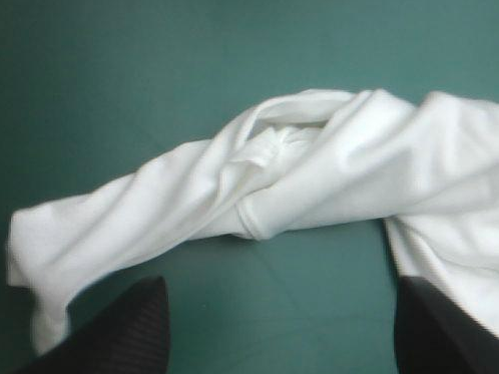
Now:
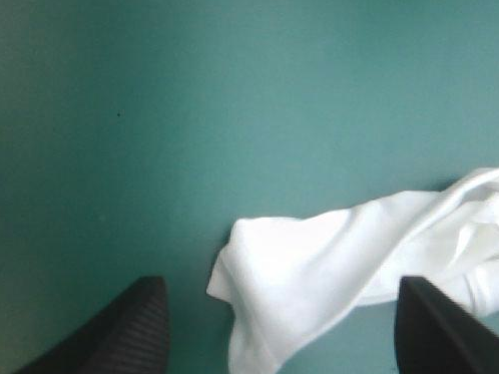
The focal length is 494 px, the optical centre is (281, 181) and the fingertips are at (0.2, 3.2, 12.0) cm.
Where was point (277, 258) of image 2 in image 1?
[54, 237]
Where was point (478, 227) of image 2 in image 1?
[237, 165]
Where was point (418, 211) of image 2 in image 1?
[193, 160]
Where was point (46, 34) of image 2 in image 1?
out of view
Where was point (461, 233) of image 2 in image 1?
[223, 173]
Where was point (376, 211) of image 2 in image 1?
[157, 168]
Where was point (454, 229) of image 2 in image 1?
[220, 170]
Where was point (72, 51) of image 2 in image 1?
out of view
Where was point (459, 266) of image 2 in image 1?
[226, 202]
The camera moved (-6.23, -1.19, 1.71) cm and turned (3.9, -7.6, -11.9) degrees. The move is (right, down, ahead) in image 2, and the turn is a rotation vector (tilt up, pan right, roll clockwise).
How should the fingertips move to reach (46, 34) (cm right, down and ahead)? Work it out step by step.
Match in image 1: out of view, so can't triangulate
Depth ≈ 21.2 cm
Right of the camera ≈ -9.9 cm
Down from the camera ≈ -6.2 cm
From the fingertips = (right, down, depth) - fingertips = (-9.9, -6.2, 21.2) - (0.2, 3.2, 12.0) = (-10.1, -9.4, 9.2) cm
Would closing now pinch that exact spot? no
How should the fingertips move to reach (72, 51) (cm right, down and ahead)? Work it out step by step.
Match in image 1: out of view, so can't triangulate
Depth ≈ 21.2 cm
Right of the camera = (x - centre x) × depth / focal length = (72 - 281) × 21.2 / 494 = -9.0 cm
Down from the camera = (y - centre y) × depth / focal length = (51 - 181) × 21.2 / 494 = -5.6 cm
From the fingertips = (right, down, depth) - fingertips = (-9.0, -5.6, 21.2) - (0.2, 3.2, 12.0) = (-9.2, -8.8, 9.2) cm
Would closing now pinch that exact spot? no
